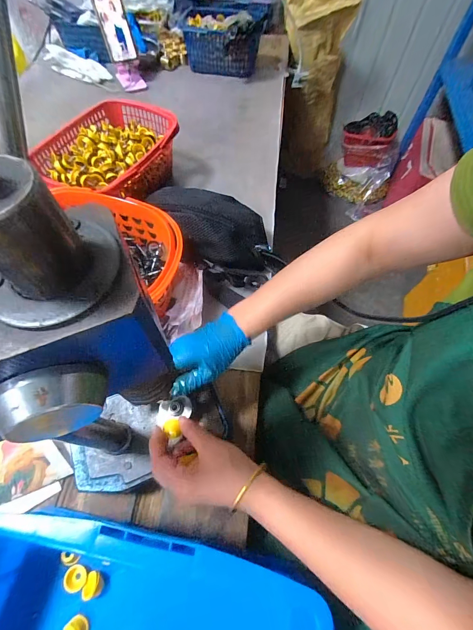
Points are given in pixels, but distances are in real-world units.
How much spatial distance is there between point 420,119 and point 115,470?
160.4cm

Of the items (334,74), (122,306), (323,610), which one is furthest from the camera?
(334,74)

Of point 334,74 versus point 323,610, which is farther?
point 334,74

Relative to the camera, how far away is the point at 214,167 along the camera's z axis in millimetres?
719

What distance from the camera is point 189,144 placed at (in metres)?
0.75

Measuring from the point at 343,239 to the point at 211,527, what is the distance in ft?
1.30

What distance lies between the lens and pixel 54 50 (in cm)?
83.8

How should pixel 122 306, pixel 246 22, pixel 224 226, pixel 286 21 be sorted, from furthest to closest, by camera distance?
1. pixel 286 21
2. pixel 246 22
3. pixel 224 226
4. pixel 122 306

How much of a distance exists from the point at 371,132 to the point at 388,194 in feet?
0.92

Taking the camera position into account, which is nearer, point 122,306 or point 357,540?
point 122,306

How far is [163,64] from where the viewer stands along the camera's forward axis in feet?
3.01

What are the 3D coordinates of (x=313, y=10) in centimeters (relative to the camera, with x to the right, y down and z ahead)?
(25.3, -100.6, 99.0)

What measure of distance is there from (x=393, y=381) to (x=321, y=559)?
7.19 inches

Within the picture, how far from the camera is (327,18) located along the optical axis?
38.93 inches

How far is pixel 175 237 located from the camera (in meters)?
0.45

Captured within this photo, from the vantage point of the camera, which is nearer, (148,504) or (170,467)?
(170,467)

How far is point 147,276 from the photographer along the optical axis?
48.2cm

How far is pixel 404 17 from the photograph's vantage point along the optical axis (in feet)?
3.45

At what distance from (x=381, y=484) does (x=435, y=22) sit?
1.55 metres

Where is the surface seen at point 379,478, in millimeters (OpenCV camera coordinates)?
(160, 184, 337)

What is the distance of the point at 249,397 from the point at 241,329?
135mm

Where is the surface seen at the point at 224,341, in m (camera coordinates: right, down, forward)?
(-0.014, 0.033, 0.377)

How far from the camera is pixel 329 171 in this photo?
1458mm
